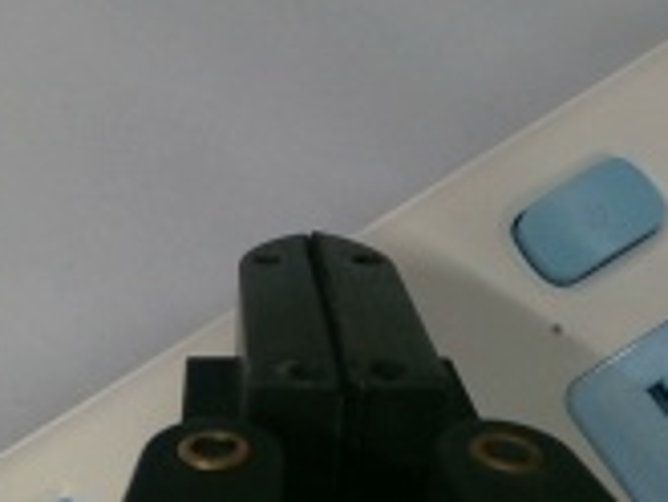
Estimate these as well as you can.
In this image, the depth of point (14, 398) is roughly 140 millimeters.
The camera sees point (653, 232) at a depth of 119 millimeters.
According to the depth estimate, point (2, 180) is 152 millimeters from the camera.
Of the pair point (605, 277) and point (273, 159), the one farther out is point (273, 159).
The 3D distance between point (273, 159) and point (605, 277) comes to 60 millimeters.
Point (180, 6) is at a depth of 162 millimeters.
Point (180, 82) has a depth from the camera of 157 millimeters.
